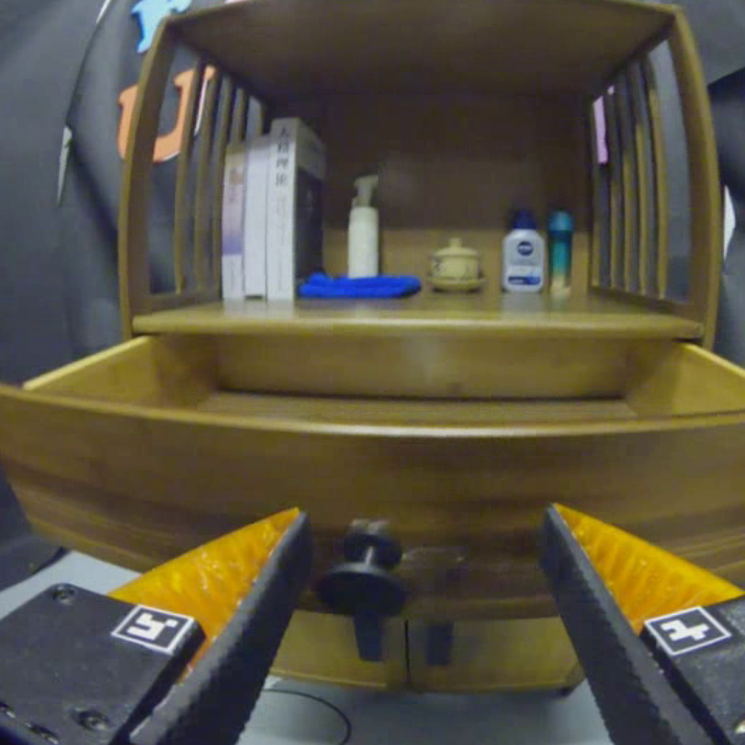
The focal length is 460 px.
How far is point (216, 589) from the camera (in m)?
0.088
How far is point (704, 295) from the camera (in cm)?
34.5
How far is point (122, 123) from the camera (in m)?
0.822
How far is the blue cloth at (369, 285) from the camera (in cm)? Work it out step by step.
Physical size ≈ 15.1 cm
Endpoints: (301, 285), (419, 285)
Apparent size = 419 - 301 = 118 px
Distance from the camera = focal length · physical size / apparent size = 460 · 15.1 / 118 = 58.9 cm
